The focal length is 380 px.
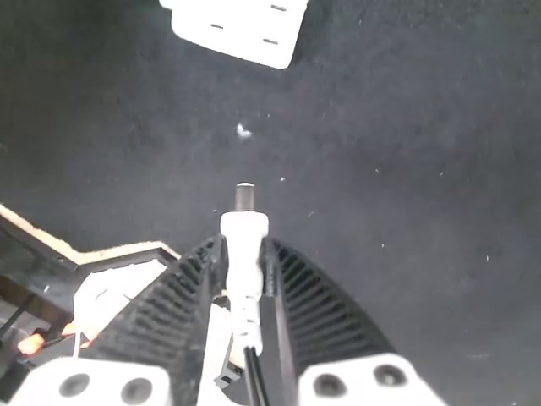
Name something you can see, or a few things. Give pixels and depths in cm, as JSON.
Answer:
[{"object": "white plug", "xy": [243, 222], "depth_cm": 13.0}, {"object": "white socket", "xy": [237, 25], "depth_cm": 15.8}]

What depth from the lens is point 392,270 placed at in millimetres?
220

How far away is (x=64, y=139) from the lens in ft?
0.634

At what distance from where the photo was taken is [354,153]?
186 millimetres

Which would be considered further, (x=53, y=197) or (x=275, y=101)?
(x=53, y=197)

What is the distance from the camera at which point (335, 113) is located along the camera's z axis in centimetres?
17.8

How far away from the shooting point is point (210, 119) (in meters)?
0.183

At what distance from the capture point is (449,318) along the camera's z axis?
0.770 feet

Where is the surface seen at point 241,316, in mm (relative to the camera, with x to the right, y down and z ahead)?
(-8, 38, 121)

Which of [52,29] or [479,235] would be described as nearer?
[52,29]

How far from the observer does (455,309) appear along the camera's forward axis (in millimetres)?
231

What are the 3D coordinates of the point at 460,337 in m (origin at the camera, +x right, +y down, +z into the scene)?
(0.122, 0.088, 0.242)

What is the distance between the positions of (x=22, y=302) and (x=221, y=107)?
189 mm

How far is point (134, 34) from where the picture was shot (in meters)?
0.167

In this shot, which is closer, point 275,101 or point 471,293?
point 275,101

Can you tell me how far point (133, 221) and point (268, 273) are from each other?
0.393 feet

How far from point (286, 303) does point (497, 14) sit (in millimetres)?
145

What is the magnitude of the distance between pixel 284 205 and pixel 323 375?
132 mm
